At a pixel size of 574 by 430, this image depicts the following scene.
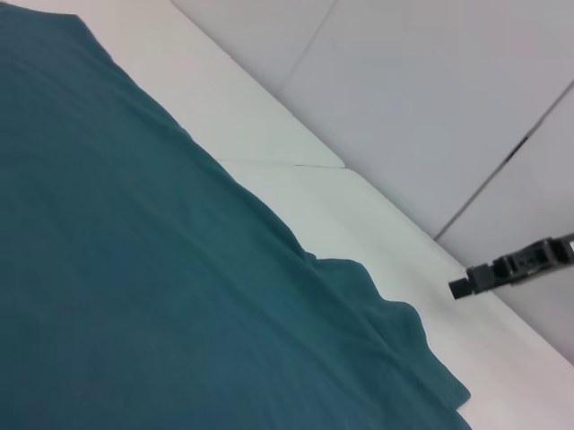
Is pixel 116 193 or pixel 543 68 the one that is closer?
pixel 116 193

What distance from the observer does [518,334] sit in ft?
2.365

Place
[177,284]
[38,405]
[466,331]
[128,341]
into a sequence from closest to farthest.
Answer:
[38,405]
[128,341]
[177,284]
[466,331]

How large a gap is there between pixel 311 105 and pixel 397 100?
157 millimetres

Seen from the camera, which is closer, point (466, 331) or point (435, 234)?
point (466, 331)

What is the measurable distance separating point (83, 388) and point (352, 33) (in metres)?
0.783

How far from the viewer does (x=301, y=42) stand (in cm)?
96.3

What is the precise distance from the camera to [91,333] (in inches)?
11.99

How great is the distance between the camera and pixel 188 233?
0.445 metres

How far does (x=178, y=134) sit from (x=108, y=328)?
305mm

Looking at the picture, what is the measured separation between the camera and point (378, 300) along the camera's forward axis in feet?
1.739

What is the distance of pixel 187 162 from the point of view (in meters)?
0.549

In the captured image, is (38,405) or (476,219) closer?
(38,405)

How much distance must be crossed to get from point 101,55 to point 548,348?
68.3 cm

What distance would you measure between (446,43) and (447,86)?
65 millimetres

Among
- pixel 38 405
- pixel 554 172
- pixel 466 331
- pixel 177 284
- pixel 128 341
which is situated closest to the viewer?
pixel 38 405

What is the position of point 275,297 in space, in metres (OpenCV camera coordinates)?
(-0.004, 0.064, 0.442)

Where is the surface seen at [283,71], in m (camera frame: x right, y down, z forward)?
(0.005, -0.267, 0.988)

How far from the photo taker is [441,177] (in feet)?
2.840

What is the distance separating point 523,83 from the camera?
797mm

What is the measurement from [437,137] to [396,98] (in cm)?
9.3

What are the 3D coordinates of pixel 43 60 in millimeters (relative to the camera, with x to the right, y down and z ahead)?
(-234, -157, 544)

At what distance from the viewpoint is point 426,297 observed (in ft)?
2.100
